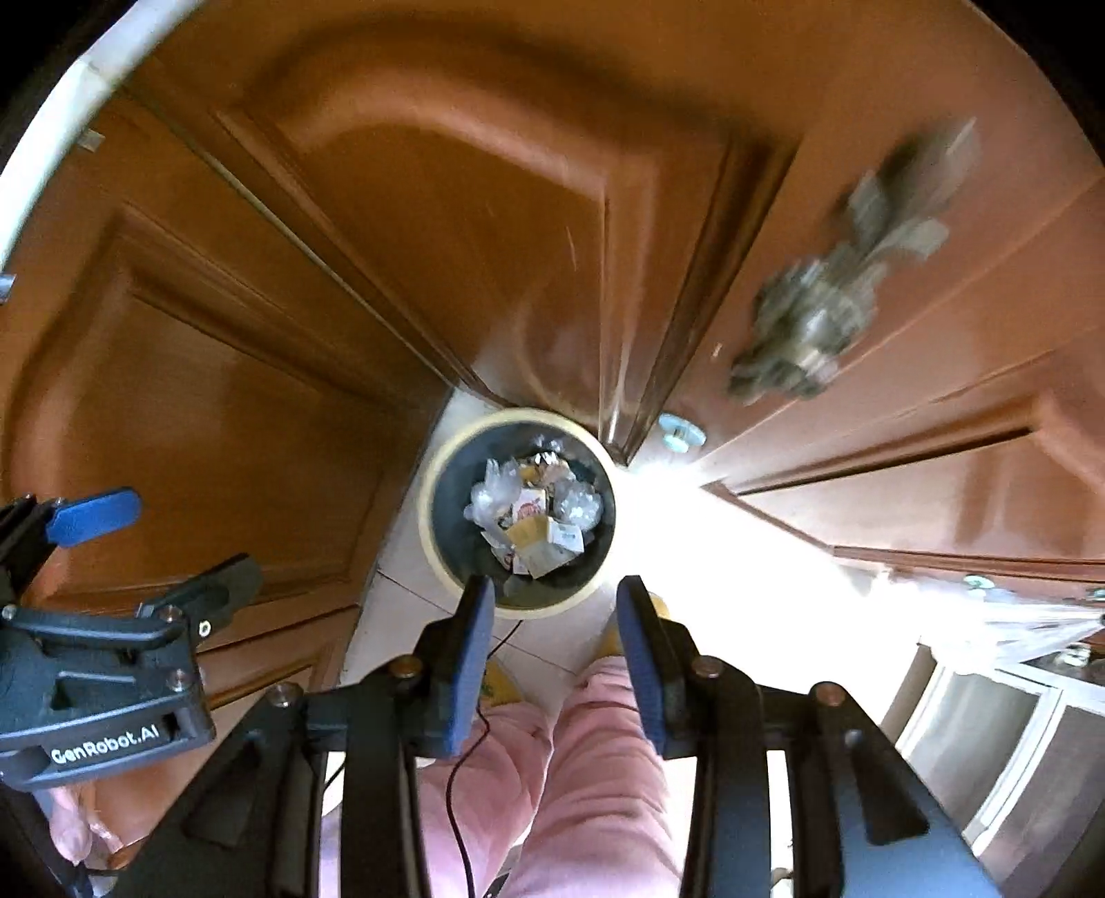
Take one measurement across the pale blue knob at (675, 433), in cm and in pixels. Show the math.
True size ≈ 3.5 cm
Endpoints: (657, 424), (701, 446)
Size in pixels = √((701 - 657)² + (446 - 424)²) = 49 px
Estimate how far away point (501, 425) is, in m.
0.49
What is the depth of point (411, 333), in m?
0.43
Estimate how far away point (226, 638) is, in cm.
34.2
